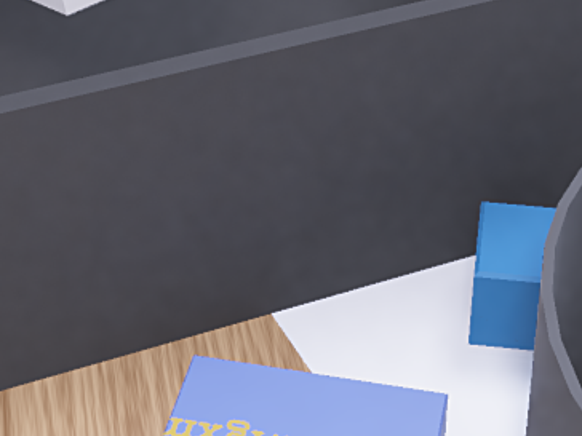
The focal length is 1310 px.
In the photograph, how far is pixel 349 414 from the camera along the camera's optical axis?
1.390 ft

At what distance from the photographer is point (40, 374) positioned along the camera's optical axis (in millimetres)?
473

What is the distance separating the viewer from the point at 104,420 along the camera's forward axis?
0.46 meters

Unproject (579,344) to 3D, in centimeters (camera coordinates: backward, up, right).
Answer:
(-43.3, -4.2, 9.7)

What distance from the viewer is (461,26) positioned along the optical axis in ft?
1.42

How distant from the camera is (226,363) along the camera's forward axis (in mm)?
442

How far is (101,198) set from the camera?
1.409ft

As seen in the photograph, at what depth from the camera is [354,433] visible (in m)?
0.42

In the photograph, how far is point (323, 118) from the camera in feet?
1.44

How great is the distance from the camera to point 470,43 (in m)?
0.44

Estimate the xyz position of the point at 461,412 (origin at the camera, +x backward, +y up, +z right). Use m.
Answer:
(-0.456, -0.069, 0.060)

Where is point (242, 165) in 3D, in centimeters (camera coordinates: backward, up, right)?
(-44.0, 1.8, -1.6)
